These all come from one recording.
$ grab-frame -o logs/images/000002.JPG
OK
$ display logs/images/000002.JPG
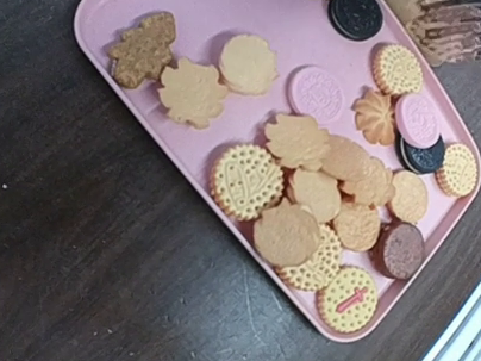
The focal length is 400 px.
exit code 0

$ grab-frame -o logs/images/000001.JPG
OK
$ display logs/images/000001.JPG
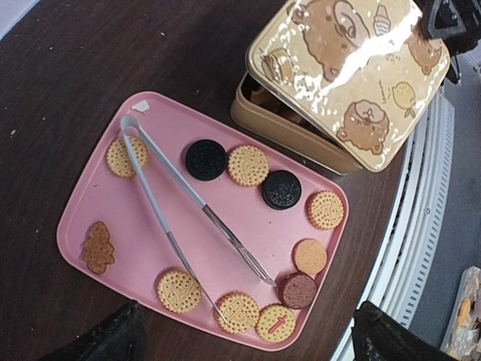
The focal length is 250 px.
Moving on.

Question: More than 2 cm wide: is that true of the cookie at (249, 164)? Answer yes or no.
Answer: Yes.

